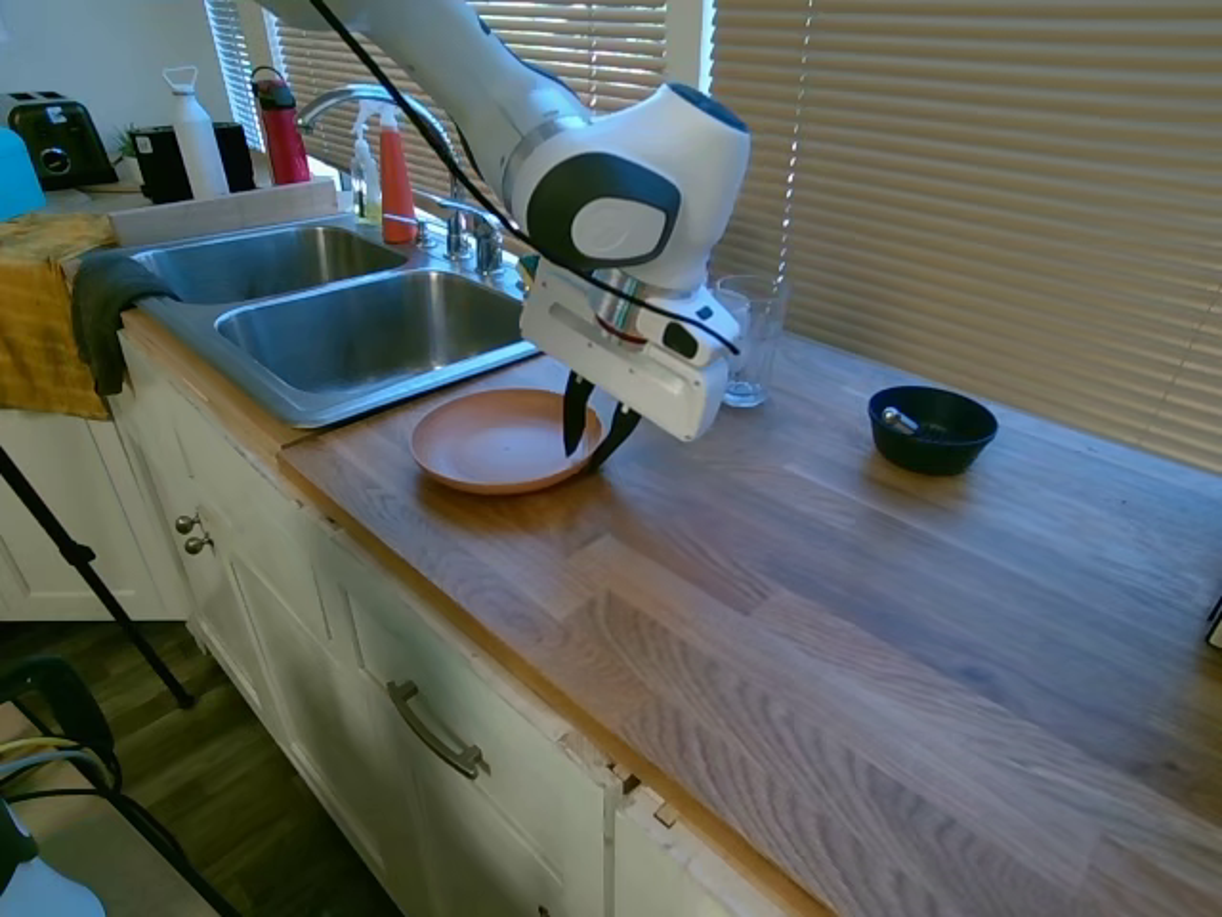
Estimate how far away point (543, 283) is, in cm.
65.6
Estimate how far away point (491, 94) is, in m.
0.54
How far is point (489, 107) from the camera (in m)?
0.54
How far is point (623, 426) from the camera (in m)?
0.68
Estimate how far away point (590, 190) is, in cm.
47.9
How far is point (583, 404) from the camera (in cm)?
70.6
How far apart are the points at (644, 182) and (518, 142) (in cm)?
9.1
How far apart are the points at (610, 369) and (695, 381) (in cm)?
8.8
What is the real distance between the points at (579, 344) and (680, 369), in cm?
10.5
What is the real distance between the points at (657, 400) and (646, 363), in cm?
3.2
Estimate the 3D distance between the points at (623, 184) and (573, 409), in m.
0.26
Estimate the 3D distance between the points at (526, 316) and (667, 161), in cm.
22.1
